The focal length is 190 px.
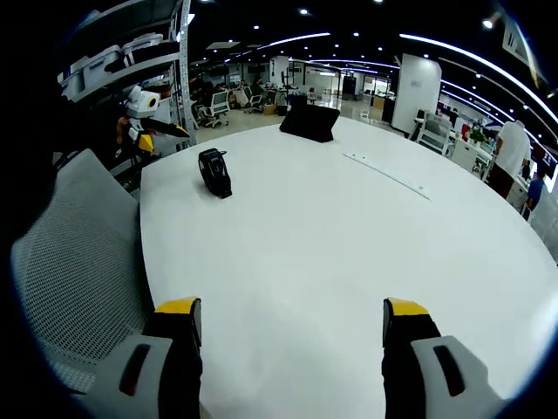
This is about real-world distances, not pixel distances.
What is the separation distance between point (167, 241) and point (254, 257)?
15.9 cm

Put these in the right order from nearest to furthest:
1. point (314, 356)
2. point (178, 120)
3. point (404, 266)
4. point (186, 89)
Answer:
point (314, 356) < point (404, 266) < point (186, 89) < point (178, 120)

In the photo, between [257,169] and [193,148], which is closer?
[257,169]

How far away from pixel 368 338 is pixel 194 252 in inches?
10.47

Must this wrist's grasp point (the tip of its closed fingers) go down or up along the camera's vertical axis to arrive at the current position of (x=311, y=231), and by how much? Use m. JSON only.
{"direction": "up", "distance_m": 0.034}

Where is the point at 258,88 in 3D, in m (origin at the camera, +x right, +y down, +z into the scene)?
(-0.746, -3.394, 4.111)

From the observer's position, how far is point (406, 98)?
3.33 metres

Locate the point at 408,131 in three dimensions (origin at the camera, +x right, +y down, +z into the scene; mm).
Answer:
(3255, -2216, 3771)

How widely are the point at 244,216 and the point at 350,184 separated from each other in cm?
25.2

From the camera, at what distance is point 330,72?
4636 mm

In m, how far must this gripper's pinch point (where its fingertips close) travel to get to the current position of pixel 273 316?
0.09

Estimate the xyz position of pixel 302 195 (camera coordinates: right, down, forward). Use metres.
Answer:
(0.034, -0.037, 0.368)

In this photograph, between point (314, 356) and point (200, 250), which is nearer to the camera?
point (314, 356)

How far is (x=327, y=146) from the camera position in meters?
0.60

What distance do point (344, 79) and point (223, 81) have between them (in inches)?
151.30

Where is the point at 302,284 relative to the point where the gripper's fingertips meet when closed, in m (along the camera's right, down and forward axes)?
(0.017, 0.027, 0.098)

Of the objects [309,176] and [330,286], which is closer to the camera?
[330,286]

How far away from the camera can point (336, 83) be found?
4665 millimetres

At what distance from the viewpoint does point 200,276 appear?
0.23 metres

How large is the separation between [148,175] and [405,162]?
2.887ft

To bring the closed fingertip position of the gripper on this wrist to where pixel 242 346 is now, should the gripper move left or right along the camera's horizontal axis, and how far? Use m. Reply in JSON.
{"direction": "left", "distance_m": 0.051}

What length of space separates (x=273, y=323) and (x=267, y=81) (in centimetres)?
645.5

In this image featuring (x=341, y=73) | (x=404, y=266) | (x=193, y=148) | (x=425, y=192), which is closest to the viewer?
(x=404, y=266)

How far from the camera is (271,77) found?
4.75 meters

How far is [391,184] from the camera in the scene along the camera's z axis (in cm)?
42.1

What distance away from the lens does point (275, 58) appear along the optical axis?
172.14 inches

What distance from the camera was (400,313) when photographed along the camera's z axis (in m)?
0.08
